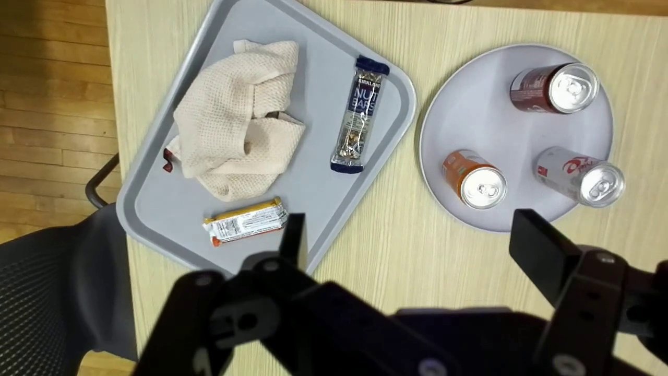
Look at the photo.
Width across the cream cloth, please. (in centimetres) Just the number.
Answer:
15.3
